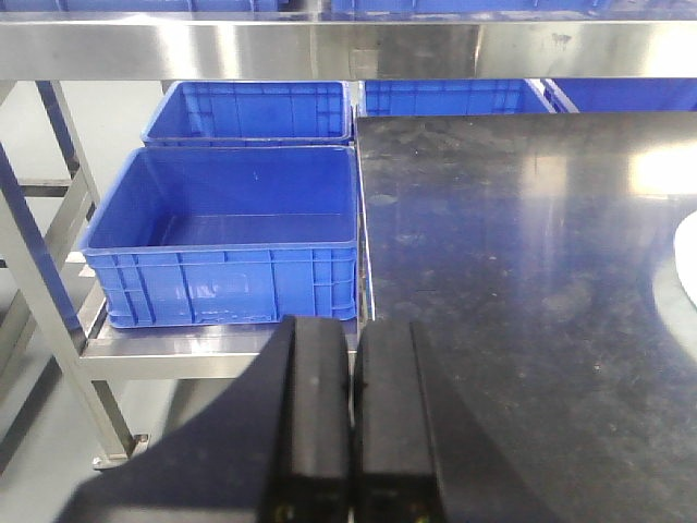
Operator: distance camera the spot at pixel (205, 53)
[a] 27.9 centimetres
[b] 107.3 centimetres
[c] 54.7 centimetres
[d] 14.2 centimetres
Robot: [c] 54.7 centimetres
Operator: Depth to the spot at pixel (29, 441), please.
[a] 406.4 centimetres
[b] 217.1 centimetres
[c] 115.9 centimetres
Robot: [c] 115.9 centimetres
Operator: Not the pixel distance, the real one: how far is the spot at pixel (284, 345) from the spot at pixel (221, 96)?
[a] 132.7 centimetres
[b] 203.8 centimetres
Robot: [a] 132.7 centimetres
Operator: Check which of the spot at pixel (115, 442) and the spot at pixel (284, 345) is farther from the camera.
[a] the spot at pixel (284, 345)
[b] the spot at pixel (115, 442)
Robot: [b] the spot at pixel (115, 442)
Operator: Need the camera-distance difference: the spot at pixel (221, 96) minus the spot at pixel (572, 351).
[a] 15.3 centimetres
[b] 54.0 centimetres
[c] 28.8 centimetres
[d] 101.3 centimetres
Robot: [d] 101.3 centimetres
